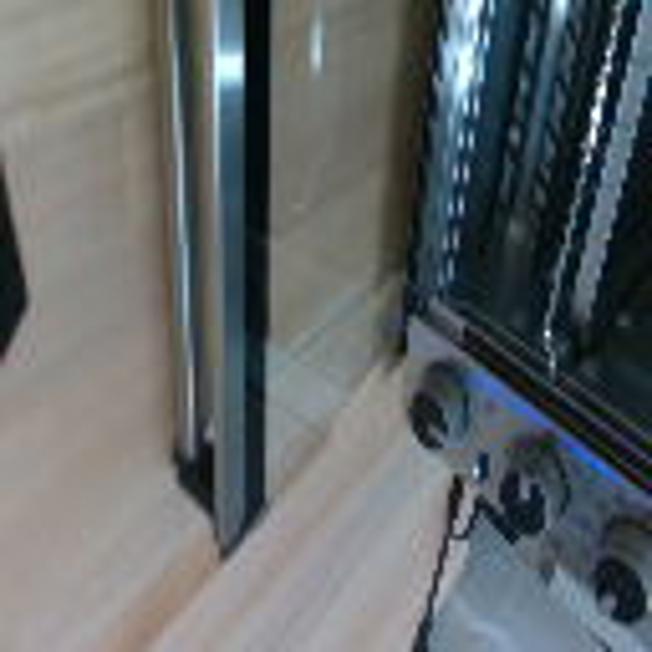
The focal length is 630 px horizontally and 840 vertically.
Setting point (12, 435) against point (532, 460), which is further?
point (532, 460)

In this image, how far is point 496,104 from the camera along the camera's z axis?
405 millimetres

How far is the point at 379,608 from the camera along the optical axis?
61.3cm

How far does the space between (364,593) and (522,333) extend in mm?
265

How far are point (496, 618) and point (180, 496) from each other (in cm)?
60.9

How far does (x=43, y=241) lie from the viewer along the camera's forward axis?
0.22 metres

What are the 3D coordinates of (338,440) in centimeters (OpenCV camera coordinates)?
(0.9, 6.1, 43.6)

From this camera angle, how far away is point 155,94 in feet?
0.77

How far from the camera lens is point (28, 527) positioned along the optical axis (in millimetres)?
251

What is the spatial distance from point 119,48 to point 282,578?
0.976ft

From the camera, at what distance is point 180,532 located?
328 mm

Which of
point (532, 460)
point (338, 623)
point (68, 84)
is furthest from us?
point (338, 623)

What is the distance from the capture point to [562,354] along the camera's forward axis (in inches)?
14.91

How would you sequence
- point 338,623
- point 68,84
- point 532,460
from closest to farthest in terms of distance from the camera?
point 68,84
point 532,460
point 338,623

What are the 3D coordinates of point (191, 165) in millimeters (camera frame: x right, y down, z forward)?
(-51, -45, 239)

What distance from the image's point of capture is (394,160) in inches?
14.79

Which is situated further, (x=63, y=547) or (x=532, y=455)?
(x=532, y=455)

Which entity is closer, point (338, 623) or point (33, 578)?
point (33, 578)

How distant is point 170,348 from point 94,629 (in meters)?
0.11

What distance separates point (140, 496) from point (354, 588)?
291mm

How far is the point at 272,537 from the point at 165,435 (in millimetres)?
132

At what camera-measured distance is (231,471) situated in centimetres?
27.4

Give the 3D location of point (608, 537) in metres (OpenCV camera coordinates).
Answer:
(0.155, 0.088, 0.348)
